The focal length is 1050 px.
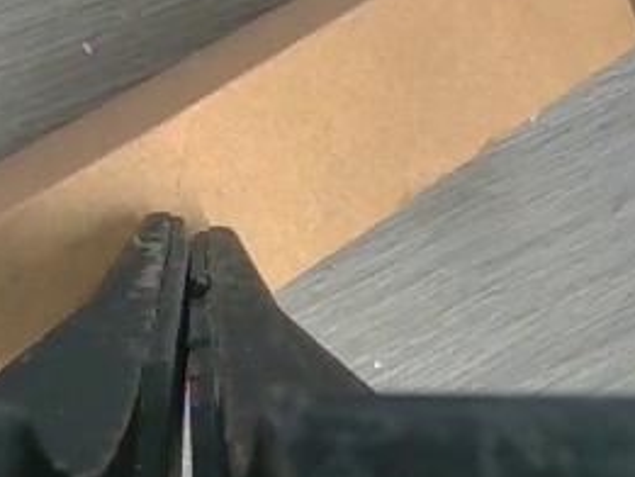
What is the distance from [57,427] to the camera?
0.078 metres

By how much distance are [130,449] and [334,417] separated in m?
0.041

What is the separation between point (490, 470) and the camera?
0.113 ft

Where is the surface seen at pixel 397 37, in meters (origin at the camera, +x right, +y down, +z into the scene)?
(0.012, -0.032, 0.165)

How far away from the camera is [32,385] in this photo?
0.086 m

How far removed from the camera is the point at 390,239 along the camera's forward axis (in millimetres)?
318

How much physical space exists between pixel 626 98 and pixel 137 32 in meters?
0.168

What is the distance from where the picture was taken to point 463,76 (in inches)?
6.70

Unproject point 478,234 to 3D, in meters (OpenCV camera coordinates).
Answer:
(0.048, -0.002, 0.332)

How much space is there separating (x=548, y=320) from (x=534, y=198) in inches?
1.51

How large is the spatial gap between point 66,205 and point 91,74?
141 mm

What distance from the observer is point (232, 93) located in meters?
0.152

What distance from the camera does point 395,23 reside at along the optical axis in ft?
0.539

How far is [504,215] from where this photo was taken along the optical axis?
13.22 inches

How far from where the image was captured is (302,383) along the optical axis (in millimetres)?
90

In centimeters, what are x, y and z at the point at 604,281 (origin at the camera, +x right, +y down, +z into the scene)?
(9.1, 1.3, 35.3)

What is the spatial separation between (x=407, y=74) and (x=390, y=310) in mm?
160
